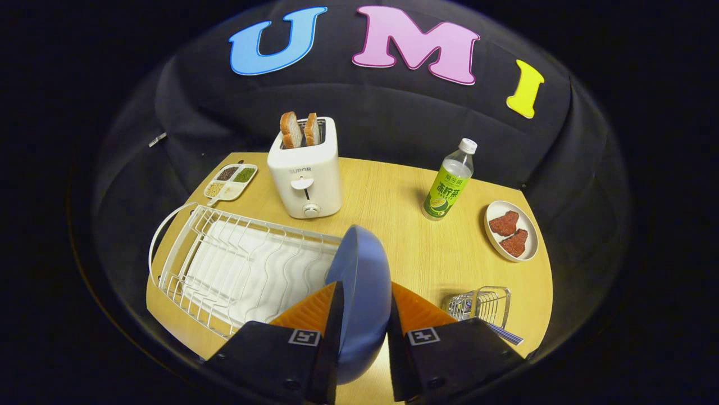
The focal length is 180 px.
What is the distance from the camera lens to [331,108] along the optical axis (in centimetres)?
43.9

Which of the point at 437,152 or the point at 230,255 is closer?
the point at 230,255

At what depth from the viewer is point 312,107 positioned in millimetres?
432

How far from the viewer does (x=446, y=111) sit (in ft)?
1.373

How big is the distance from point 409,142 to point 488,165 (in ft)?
1.125

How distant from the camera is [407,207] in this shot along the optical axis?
1.332 ft

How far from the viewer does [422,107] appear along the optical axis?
419 millimetres

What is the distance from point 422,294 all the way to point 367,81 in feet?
1.850

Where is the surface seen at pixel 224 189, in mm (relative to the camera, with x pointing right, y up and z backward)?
(-386, 66, -398)

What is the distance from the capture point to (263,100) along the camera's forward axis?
39.3 centimetres

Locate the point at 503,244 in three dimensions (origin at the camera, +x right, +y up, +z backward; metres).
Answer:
(0.316, -0.091, -0.325)

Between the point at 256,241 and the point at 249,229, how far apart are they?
0.041 meters

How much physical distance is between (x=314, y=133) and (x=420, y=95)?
32.5 cm

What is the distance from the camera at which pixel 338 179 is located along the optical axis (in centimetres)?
31.7

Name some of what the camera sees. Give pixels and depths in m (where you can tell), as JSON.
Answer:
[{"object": "wooden table", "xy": [392, 208], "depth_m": 0.400}, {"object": "drink bottle", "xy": [450, 182], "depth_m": 0.294}, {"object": "blue plate", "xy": [360, 292]}, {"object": "small wire basket", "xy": [482, 303]}, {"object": "white wire dish rack", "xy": [236, 264]}, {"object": "white toaster", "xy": [305, 174], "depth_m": 0.270}]

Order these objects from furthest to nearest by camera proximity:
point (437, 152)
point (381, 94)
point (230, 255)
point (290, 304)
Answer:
point (437, 152) > point (381, 94) > point (230, 255) > point (290, 304)

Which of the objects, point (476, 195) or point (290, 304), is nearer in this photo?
point (290, 304)

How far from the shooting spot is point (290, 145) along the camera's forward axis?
0.289 m
